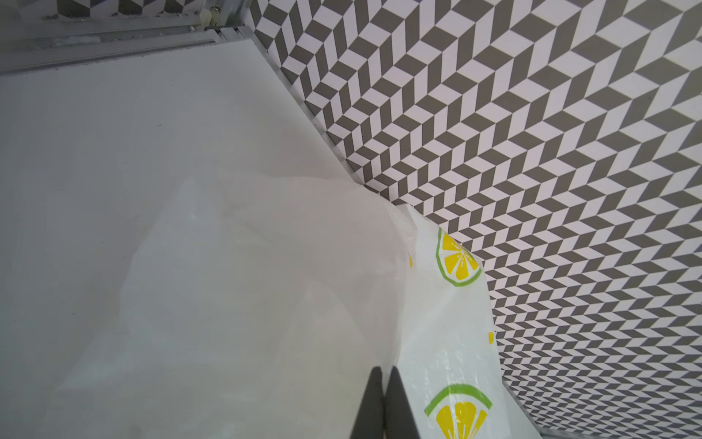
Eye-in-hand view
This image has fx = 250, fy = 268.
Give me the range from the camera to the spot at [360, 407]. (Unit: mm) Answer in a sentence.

I'd estimate 71 millimeters.

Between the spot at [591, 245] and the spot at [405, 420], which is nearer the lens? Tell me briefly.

The spot at [405, 420], it seems.

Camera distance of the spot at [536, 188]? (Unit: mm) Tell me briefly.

335 millimeters from the camera.

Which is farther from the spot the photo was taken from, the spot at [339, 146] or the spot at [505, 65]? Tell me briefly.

The spot at [339, 146].

